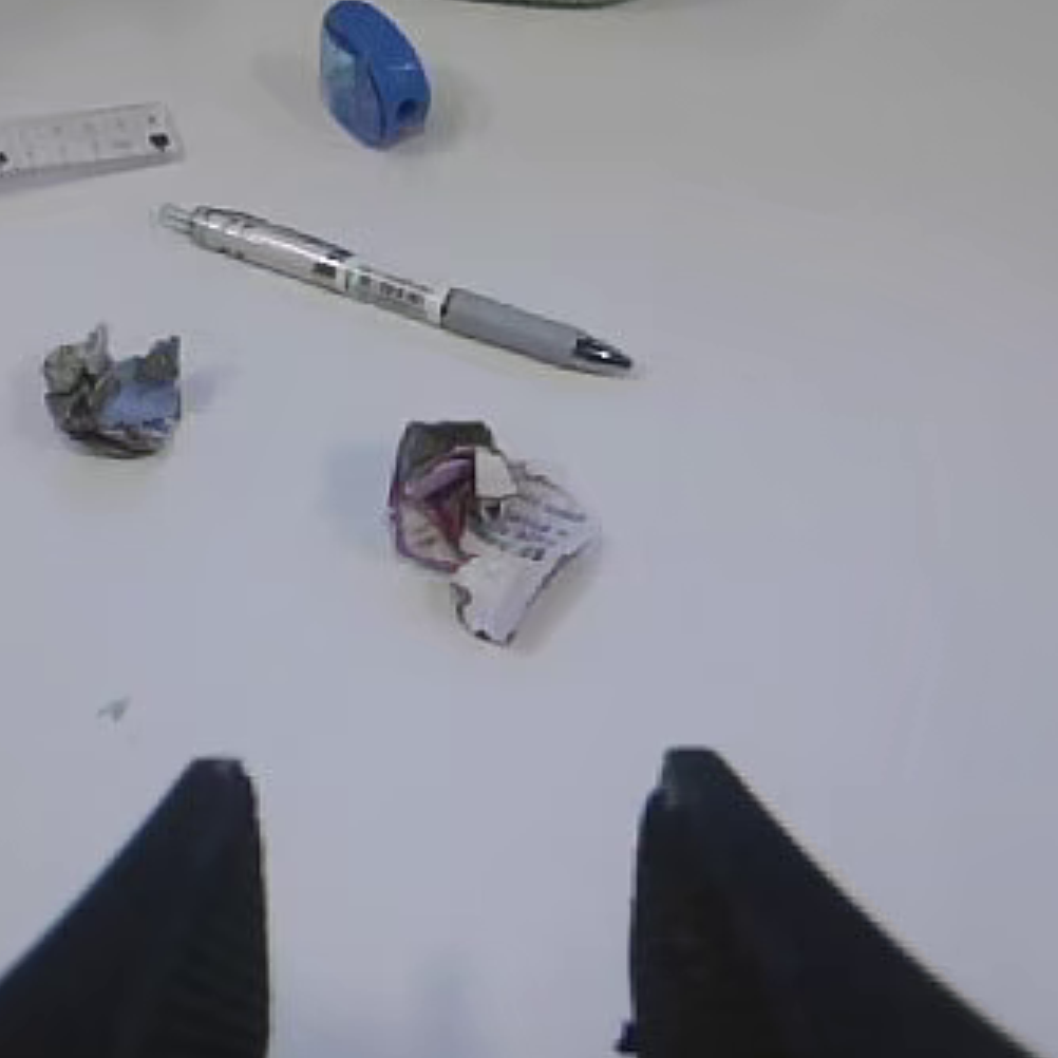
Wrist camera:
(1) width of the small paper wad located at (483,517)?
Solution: Approximately 1.3 in.
